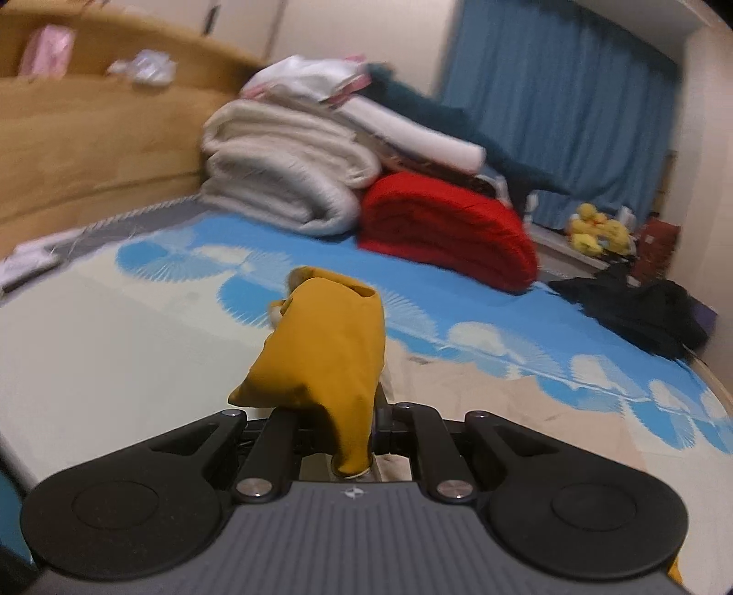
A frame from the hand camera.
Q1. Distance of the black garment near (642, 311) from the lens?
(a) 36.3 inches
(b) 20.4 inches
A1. (a)

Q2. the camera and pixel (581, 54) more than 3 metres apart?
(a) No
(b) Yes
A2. (a)

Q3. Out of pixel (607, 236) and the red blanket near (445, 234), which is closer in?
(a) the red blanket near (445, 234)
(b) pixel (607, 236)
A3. (a)

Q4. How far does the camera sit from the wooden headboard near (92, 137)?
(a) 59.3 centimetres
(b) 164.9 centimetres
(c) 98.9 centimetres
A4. (a)

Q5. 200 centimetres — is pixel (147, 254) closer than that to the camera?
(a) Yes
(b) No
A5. (a)

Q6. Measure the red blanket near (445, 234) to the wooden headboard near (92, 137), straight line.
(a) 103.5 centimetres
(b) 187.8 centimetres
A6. (a)

